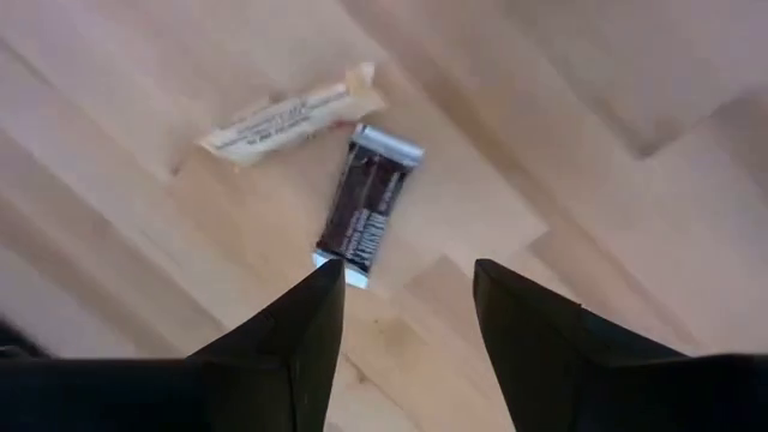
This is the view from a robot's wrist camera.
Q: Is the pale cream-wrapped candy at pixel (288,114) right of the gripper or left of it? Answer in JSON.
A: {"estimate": "left"}
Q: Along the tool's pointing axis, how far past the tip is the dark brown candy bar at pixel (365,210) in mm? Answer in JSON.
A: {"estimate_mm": 73}
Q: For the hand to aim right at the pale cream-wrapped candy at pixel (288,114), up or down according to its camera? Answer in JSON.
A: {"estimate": "up"}
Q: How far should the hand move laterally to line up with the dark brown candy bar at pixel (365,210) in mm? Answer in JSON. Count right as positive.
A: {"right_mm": -18}
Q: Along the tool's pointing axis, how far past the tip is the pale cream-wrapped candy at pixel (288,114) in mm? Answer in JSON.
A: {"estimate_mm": 71}
